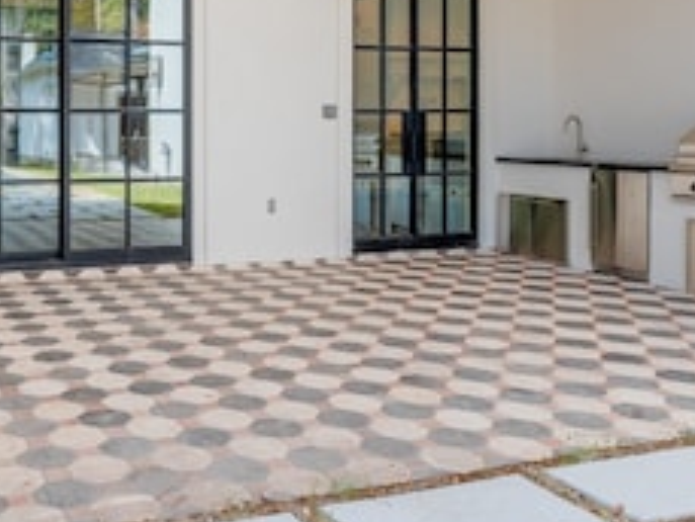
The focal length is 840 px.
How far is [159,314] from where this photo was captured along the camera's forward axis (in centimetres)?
491

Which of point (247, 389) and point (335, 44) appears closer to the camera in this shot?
point (247, 389)

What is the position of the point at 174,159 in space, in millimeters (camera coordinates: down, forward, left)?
(-779, 6380, 1335)

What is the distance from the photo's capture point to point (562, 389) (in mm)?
3959

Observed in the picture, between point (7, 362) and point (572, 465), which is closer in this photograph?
point (572, 465)

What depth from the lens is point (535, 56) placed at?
26.6 feet

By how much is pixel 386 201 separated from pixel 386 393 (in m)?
3.97

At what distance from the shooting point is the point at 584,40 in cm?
786

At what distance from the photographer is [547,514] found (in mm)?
2703

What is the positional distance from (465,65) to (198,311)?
3952mm

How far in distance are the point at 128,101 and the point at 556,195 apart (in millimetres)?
3473

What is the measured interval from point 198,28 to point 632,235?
136 inches

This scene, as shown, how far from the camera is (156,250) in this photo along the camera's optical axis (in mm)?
6358

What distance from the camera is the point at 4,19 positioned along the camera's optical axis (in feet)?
18.1

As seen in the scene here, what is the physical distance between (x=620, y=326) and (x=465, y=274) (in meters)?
1.56

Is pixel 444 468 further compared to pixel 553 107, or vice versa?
pixel 553 107

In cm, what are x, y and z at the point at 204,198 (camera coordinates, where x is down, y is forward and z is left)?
(-48, 649, 111)

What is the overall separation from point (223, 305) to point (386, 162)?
2.73 metres

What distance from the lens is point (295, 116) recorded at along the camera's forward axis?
6.86 m

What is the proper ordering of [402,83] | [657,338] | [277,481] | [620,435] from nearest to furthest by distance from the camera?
[277,481]
[620,435]
[657,338]
[402,83]

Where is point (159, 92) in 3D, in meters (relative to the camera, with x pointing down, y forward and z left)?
(-1.29, 6.28, 1.44)

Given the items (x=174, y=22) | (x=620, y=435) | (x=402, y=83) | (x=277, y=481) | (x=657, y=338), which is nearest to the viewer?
(x=277, y=481)

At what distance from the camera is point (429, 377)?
4.00 metres
